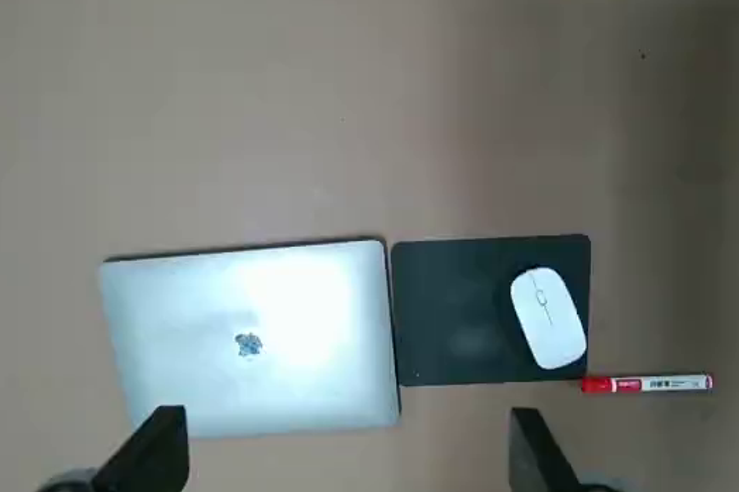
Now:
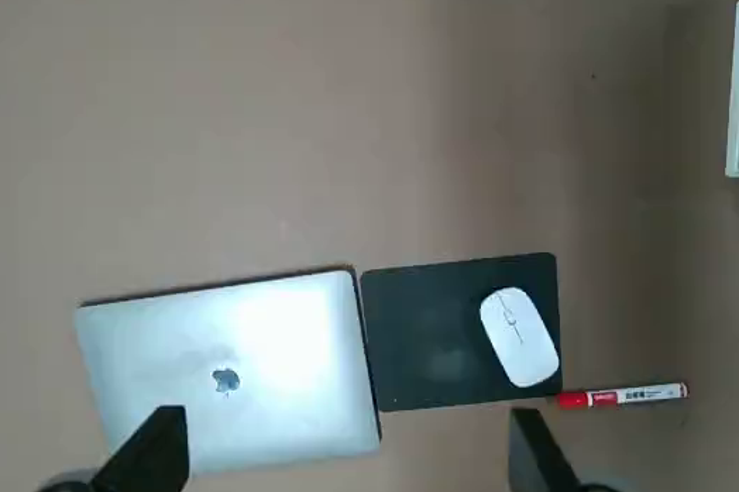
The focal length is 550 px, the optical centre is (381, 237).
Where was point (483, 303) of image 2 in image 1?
[514, 282]
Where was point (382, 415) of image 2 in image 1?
[404, 389]
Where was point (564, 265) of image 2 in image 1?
[598, 248]
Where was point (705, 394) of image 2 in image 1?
[730, 387]
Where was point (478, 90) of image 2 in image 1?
[524, 64]
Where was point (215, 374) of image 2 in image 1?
[237, 338]
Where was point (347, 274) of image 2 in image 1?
[379, 244]
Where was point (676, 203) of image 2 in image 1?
[716, 192]
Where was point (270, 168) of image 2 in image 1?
[306, 132]
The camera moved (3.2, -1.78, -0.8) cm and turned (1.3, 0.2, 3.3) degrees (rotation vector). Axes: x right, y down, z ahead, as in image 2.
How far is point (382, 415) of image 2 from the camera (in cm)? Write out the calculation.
In image 1: (404, 389)
Lens distortion: small
Without the rotation = (404, 389) rotated by (-1.3, -0.2, -3.3) degrees = (411, 401)
Parallax in x = 411 - 382 = 29 px
Pixels from centre = 411 - 381 = 30 px
Depth = (focal length * move right - pixels from centre * move ahead) / parallax = (550 * 3.2 - 30 * (-0.8)) / 29 = (1760 - (-24)) / 29 = 1784 / 29 = 61.5 cm
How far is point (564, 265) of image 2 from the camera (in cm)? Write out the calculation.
In image 1: (598, 248)
Lens distortion: small
Without the rotation = (598, 248) rotated by (-1.3, -0.2, -3.3) degrees = (597, 248)
Parallax in x = 597 - 564 = 33 px
Pixels from centre = 597 - 381 = 216 px
Depth = (focal length * move right - pixels from centre * move ahead) / parallax = (550 * 3.2 - 216 * (-0.8)) / 33 = (1760 - (-172.8)) / 33 = 1932.8 / 33 = 58.6 cm
